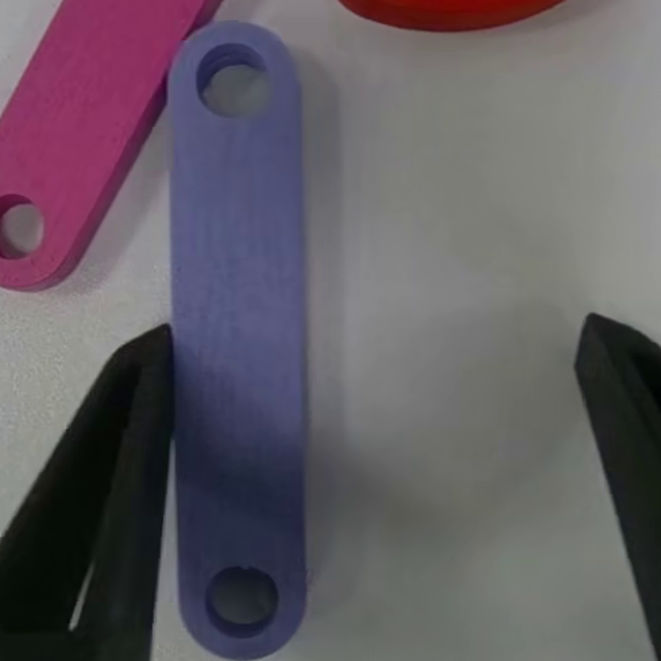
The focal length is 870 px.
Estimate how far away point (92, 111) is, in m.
0.111
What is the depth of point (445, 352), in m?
0.114
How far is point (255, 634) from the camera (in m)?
0.114
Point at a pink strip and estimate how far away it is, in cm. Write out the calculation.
Position in the image: (95, 88)
Edge pixels: (38, 47), (158, 112)
Size in pixels = sqrt((158 - 38)^2 + (112 - 47)^2) = 136 px
Real size ≈ 1.7 cm
Distance = focal length * real size / size in pixels = 870 * 1.7 / 136 = 10.9 cm
